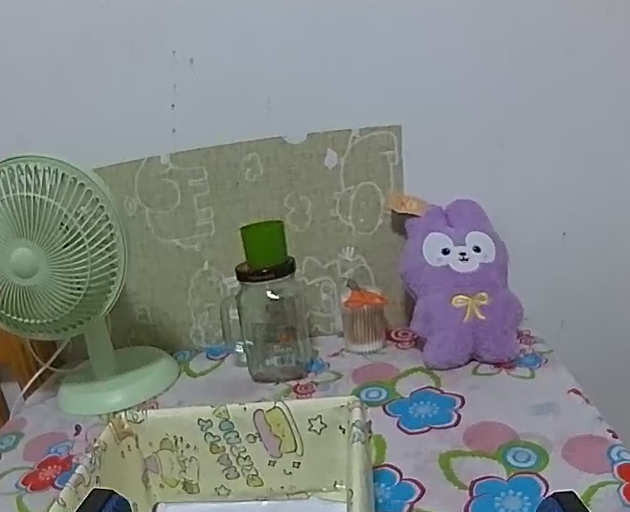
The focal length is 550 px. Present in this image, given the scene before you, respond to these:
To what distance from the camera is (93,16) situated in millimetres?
692

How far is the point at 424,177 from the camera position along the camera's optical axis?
0.73 m

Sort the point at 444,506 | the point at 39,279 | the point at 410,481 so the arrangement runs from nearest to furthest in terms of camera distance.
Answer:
the point at 444,506 < the point at 410,481 < the point at 39,279

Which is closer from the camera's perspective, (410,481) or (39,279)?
(410,481)

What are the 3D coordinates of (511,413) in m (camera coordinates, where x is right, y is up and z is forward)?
(0.198, -0.154, 0.514)

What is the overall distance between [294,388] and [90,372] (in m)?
0.29

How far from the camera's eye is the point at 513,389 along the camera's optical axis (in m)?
0.56

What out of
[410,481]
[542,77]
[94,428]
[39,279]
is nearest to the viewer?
[410,481]

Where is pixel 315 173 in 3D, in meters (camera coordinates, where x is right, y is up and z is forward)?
(0.000, 0.111, 0.740)

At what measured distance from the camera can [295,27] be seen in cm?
69.4

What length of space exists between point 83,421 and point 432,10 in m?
0.69

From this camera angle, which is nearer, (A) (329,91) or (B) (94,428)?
(B) (94,428)

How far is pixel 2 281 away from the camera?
54.1cm

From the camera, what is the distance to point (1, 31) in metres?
0.69

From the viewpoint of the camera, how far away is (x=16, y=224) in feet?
1.73

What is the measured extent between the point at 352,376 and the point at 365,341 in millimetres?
73

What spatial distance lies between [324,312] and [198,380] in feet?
0.67

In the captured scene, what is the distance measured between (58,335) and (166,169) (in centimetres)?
27.4

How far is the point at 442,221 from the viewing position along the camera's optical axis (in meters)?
0.70

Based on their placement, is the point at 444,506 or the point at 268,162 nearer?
the point at 444,506

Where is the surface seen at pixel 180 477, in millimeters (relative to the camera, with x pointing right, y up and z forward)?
(-110, -175, 410)

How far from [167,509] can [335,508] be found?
0.466 feet

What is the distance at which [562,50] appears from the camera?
68.2cm
